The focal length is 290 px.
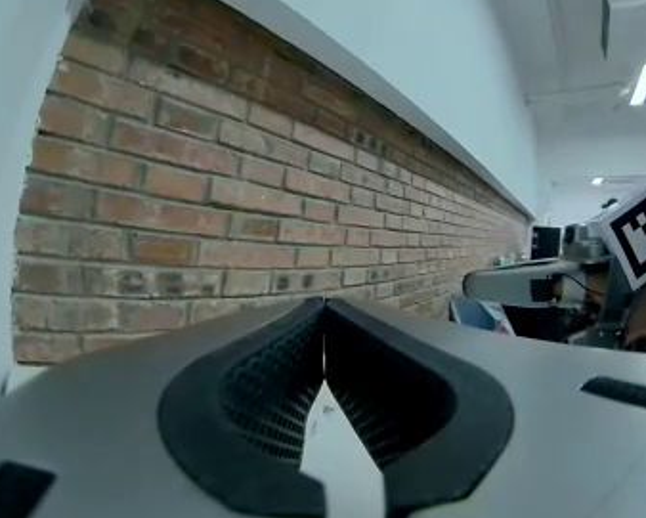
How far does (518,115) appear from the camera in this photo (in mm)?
2249

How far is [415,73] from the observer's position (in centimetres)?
70.1

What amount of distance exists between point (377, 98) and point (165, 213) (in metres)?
0.633

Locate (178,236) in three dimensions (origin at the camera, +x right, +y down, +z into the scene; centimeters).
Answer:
(-25.5, -3.0, 49.2)

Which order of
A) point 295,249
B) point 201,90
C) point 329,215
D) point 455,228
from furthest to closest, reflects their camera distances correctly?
1. point 455,228
2. point 329,215
3. point 295,249
4. point 201,90

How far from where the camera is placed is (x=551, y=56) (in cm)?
209.2

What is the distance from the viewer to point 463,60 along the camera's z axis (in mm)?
991

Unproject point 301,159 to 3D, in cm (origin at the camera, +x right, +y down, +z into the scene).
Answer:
(-5.3, -23.2, 65.5)

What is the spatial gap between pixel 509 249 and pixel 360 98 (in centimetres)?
288.5

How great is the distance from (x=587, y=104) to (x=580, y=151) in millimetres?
780

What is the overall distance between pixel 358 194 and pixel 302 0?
1.793 feet

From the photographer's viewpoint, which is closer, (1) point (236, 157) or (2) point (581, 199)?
(1) point (236, 157)

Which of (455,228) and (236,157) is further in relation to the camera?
(455,228)

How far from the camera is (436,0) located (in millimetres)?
762

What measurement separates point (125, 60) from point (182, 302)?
43.6 centimetres

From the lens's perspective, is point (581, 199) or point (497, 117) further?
point (581, 199)

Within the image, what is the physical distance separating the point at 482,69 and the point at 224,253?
160.8cm

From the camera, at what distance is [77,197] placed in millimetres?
357

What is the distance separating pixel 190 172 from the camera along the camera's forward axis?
478 millimetres

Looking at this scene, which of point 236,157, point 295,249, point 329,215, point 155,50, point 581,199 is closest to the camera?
point 155,50

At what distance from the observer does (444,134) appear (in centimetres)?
95.1

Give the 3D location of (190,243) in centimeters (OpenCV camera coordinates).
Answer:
(-23.9, -1.9, 50.8)

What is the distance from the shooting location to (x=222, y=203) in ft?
1.763
